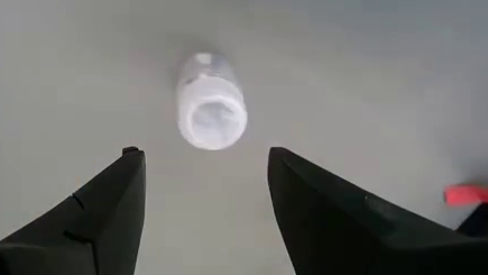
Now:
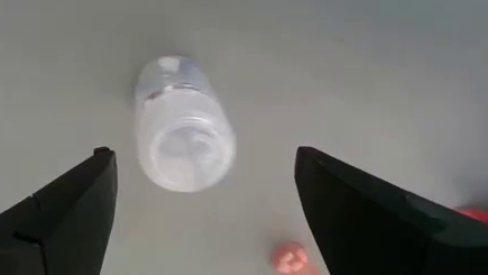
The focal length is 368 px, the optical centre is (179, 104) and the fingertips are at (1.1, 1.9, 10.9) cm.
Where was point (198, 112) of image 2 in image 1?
[223, 93]
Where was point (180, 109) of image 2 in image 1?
[209, 90]
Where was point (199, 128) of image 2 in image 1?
[224, 104]
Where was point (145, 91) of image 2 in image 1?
[183, 77]
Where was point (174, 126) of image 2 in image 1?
[204, 102]
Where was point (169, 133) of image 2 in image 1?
[200, 107]
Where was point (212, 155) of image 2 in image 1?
[233, 122]
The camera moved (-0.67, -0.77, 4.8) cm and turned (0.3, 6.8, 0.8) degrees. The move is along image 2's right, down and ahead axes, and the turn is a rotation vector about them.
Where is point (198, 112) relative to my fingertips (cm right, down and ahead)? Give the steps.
Same point in image 1: (223, 93)
Lens distortion: small
With the camera's turn undone = (223, 93) rotated by (-0.3, -6.8, -0.8) degrees = (179, 95)
Parallax in x = 179 − 198 = -19 px
Pixels from centre = 179 − 179 = 0 px
Depth = (focal length × move right − pixels from centre × move ahead) ÷ parallax = (368 × (-0.67) − 0 × 4.8) ÷ (-19) = (-246.56 − 0) ÷ (-19) = -246.56 ÷ (-19) = 13.0 cm
Right of the camera = (x − centre x) × depth ÷ focal length = (198 − 179) × 13.0 ÷ 368 = 0.7 cm
Down from the camera = (y − centre y) × depth ÷ focal length = (112 − 104) × 13.0 ÷ 368 = 0.3 cm
Offset = (right, down, depth) − fingertips = (0.7, 0.3, 13.0) − (1.1, 1.9, 10.9) = (-0.4, -1.6, 2.1) cm
Would the fingertips close on that exact spot? no
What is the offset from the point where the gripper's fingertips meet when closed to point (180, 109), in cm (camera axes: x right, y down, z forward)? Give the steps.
Same point in image 1: (209, 90)
Lens distortion: small
With the camera's turn undone = (209, 90) rotated by (-0.3, -6.8, -0.8) degrees = (165, 92)
Parallax in y = 92 − 109 = -17 px
Pixels from centre = 92 − 104 = -12 px
Depth = (focal length × move down − pixels from centre × move ahead) ÷ parallax = (368 × (-0.77) − (-12) × 4.8) ÷ (-17) = (-283.36 − (-57.6)) ÷ (-17) = -225.76 ÷ (-17) = 13.3 cm
Right of the camera = (x − centre x) × depth ÷ focal length = (180 − 179) × 13.3 ÷ 368 = 0.0 cm
Down from the camera = (y − centre y) × depth ÷ focal length = (109 − 104) × 13.3 ÷ 368 = 0.2 cm
Offset = (right, down, depth) − fingertips = (0.0, 0.2, 13.3) − (1.1, 1.9, 10.9) = (-1.1, -1.7, 2.4) cm
Would the fingertips close on that exact spot? no
